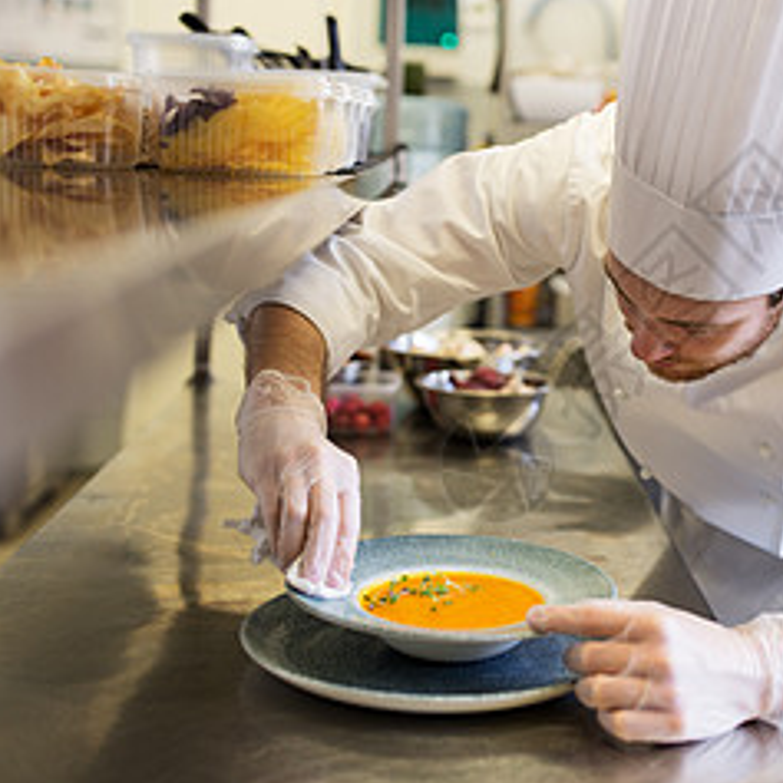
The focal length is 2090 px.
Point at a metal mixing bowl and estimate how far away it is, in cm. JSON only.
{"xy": [480, 408], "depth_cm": 241.2}
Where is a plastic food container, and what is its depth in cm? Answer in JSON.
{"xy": [256, 123], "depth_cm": 167.1}
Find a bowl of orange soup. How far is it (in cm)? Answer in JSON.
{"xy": [454, 593], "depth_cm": 168.7}
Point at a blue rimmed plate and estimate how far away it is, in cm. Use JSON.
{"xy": [398, 672], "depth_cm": 157.4}
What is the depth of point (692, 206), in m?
1.699
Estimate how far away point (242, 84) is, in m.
1.663
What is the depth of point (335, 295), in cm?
197.5
